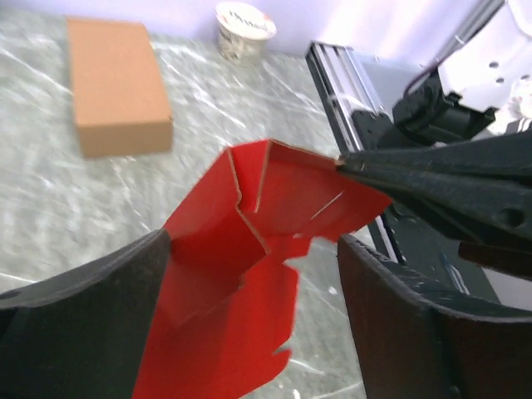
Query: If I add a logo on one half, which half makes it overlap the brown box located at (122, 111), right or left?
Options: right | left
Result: left
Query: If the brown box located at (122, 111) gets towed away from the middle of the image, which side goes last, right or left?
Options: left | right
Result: right
